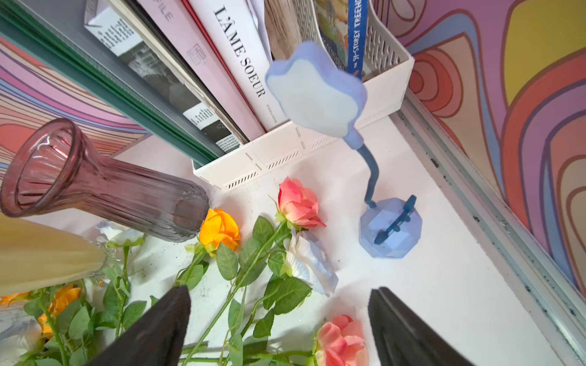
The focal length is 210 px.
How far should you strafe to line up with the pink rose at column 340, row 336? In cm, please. 6.1 right
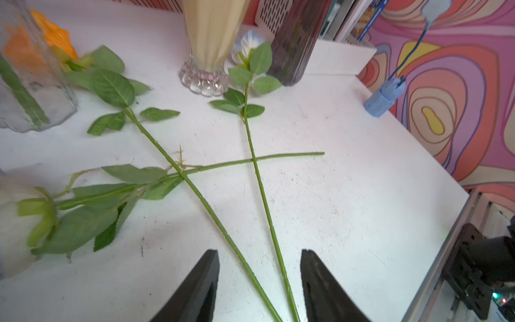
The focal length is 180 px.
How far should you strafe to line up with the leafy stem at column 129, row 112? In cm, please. 17.6 left
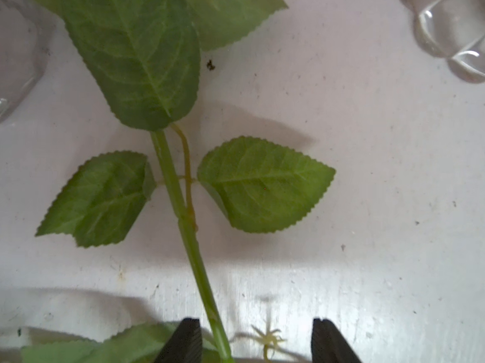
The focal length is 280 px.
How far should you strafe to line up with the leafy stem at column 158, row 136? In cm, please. 3.6 left
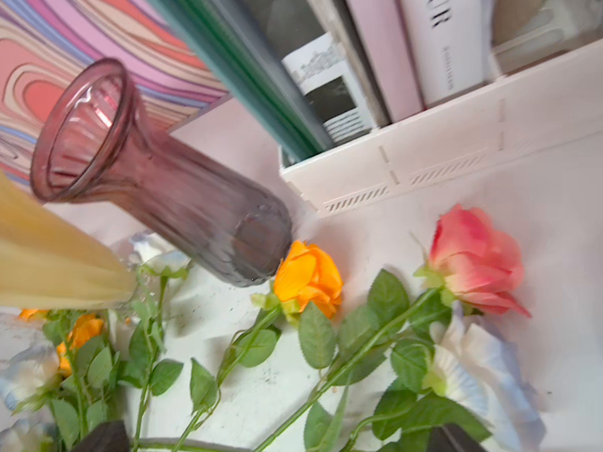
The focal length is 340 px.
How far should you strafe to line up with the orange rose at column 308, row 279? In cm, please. 1.9 right
